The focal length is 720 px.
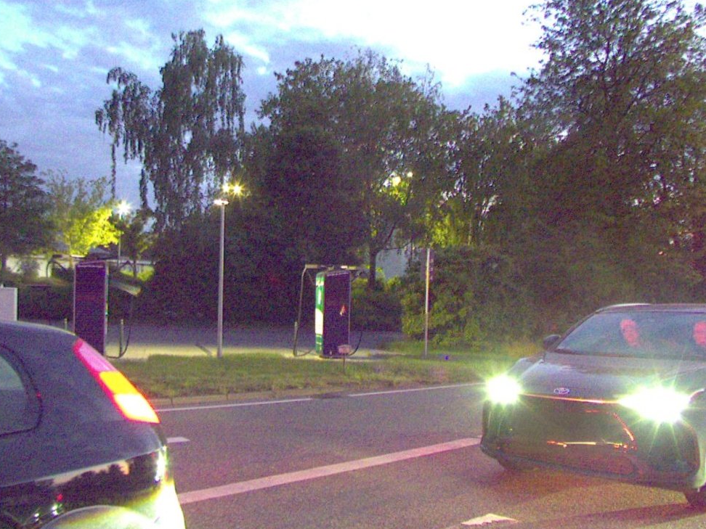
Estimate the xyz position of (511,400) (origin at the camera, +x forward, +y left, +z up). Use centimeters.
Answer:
(638, -132, -113)

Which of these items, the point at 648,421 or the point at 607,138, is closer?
the point at 648,421

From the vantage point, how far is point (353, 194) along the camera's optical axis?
133ft

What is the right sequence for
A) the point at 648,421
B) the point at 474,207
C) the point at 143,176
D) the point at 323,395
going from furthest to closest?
the point at 474,207
the point at 143,176
the point at 323,395
the point at 648,421

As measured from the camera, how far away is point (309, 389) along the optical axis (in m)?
12.5

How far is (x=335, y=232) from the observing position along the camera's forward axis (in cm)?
3800

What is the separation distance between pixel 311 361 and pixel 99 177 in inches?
2270

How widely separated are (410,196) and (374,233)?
14.0 ft

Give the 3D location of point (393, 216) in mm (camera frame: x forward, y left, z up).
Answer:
(41907, -2132, 2593)

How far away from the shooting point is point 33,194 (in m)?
44.3

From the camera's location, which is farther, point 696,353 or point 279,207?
point 279,207

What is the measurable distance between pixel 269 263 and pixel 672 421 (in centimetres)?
3081

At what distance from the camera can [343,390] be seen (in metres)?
12.9

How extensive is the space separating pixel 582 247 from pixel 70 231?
51.2 meters

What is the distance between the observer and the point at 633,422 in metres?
5.77

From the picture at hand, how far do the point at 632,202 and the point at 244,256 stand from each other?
1724cm

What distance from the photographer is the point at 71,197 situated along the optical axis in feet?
216

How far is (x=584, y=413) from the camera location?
19.9 ft

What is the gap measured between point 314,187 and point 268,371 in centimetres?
2337

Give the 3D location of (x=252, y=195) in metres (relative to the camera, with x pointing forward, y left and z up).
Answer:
(37.00, 5.22, 3.42)

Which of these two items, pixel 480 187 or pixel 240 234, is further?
pixel 480 187

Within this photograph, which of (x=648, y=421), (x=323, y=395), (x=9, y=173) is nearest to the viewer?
(x=648, y=421)

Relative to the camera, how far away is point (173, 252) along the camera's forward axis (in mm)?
33953
